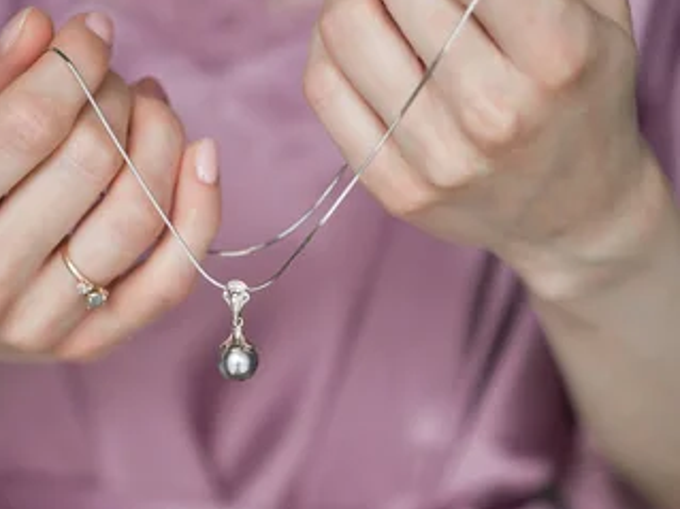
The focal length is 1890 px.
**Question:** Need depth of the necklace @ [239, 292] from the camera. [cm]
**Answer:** 57.0 centimetres

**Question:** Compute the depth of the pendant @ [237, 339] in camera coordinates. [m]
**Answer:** 0.560 metres

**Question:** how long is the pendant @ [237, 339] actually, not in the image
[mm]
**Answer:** 29 millimetres

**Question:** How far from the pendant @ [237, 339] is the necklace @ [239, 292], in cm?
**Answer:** 1.8 centimetres

